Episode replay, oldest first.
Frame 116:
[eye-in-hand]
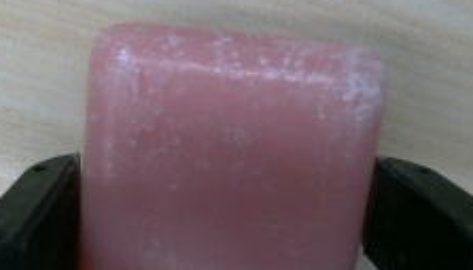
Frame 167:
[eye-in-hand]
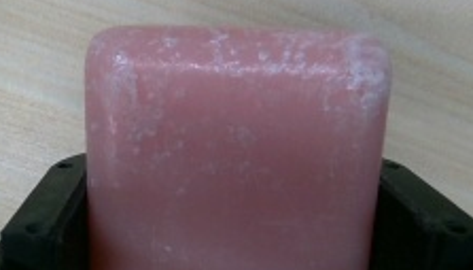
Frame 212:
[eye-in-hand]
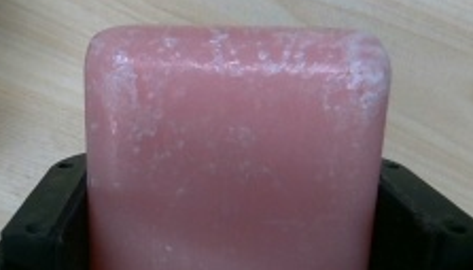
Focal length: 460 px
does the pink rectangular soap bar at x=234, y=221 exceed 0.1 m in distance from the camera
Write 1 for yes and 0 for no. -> 0
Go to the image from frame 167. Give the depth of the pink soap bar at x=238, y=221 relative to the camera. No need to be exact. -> ~0.08 m
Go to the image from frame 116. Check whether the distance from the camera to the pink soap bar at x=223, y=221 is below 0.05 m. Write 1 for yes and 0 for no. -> 0
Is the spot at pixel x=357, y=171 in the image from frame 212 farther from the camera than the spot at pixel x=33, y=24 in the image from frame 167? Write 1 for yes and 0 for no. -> 0
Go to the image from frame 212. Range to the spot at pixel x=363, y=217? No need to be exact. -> ~0.08 m
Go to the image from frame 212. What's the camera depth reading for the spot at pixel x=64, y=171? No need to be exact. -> ~0.09 m
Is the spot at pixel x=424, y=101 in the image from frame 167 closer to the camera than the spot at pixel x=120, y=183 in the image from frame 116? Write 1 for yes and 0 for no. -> 0
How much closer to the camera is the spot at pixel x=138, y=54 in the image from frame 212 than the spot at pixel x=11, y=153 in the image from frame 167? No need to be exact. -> 0.06 m
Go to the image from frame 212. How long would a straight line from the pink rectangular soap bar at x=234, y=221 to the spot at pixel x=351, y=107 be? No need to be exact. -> ~0.03 m
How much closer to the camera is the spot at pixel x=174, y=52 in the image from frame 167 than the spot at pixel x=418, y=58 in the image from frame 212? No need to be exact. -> 0.12 m
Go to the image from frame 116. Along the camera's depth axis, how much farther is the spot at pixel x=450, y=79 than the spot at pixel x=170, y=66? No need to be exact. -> ~0.04 m
